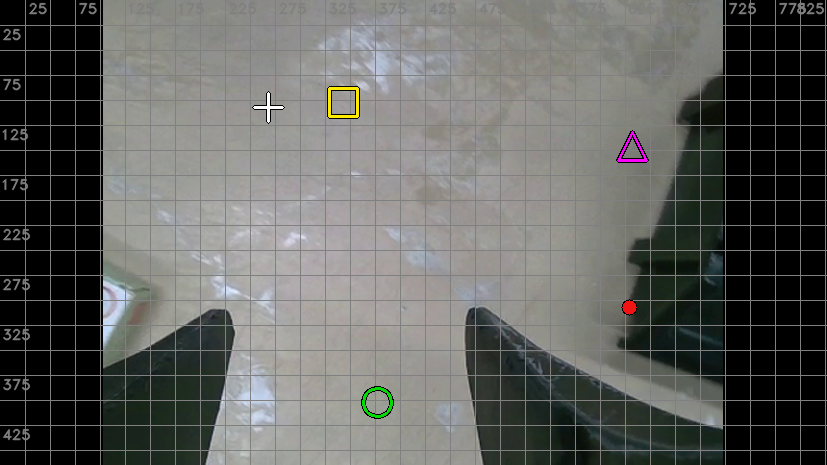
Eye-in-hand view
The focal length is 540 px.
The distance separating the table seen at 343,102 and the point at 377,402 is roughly 6.8 inches.
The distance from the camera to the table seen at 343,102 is 12.3 inches.
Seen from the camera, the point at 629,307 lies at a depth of 12.5 inches.
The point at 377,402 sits 11.9 inches from the camera.
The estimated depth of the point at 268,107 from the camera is 12.1 inches.
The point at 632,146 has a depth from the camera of 12.9 inches.
